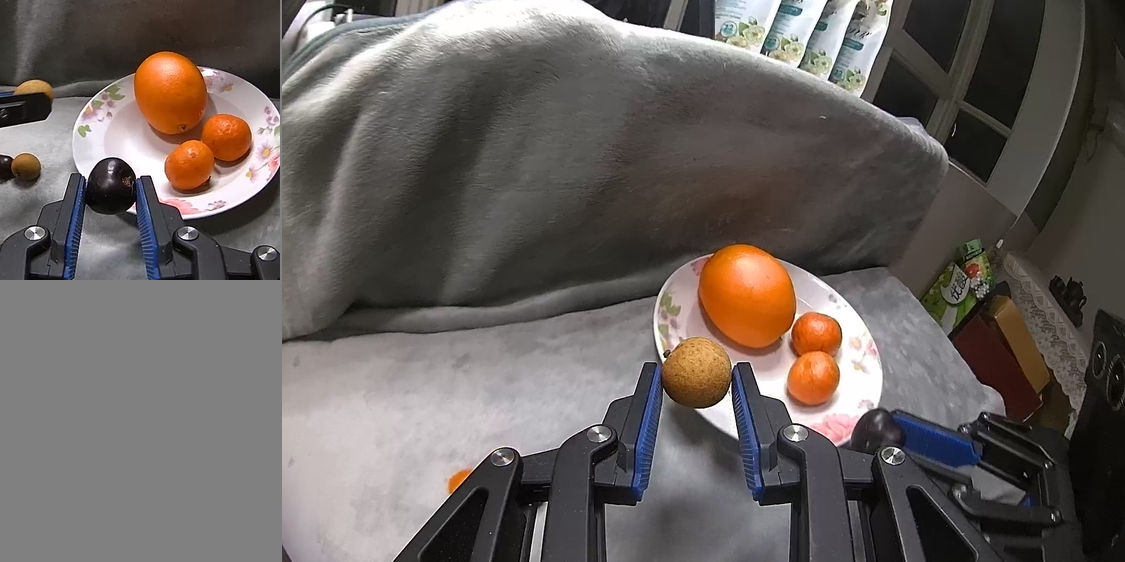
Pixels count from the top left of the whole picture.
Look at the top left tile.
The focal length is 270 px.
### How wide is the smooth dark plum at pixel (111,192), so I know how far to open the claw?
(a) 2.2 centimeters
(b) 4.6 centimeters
(a)

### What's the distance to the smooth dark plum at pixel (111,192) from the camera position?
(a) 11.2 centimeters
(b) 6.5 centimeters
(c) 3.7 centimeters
(a)

